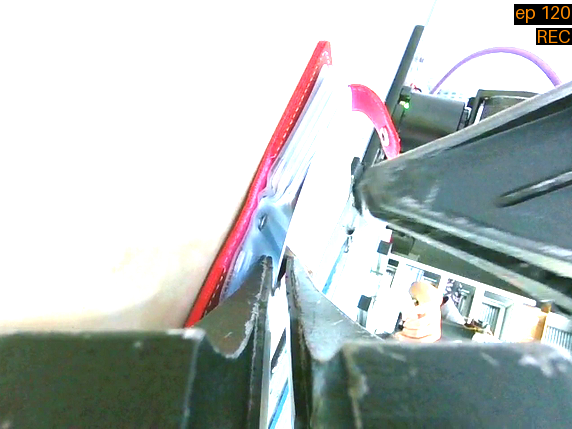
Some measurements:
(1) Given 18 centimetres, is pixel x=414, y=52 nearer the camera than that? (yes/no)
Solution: No
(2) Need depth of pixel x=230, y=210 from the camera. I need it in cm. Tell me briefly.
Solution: From the lens, pixel x=230, y=210 is about 12.7 centimetres away.
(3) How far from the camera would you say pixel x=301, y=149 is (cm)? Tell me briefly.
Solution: The camera is separated from pixel x=301, y=149 by 14.4 centimetres.
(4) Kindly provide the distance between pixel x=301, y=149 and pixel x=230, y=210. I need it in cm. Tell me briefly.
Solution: Between pixel x=301, y=149 and pixel x=230, y=210, the distance is 3.7 centimetres.
